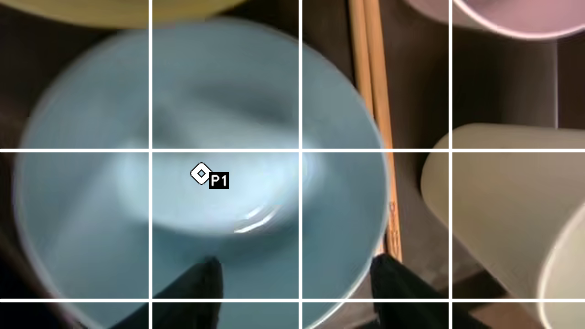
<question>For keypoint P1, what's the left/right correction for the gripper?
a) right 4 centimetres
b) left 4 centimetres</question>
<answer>b</answer>
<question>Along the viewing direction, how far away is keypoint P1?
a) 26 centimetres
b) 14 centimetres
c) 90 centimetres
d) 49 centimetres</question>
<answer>b</answer>
